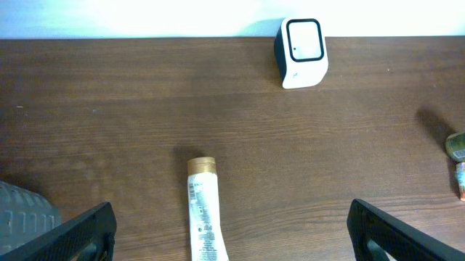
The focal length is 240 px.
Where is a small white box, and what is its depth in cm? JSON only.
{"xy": [301, 54], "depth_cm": 45.8}
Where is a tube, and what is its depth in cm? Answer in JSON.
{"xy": [207, 242], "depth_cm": 34.8}
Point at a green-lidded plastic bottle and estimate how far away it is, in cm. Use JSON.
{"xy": [454, 146], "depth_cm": 48.8}
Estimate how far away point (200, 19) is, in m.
0.484
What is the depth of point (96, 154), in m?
0.411
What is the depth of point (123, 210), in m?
0.385
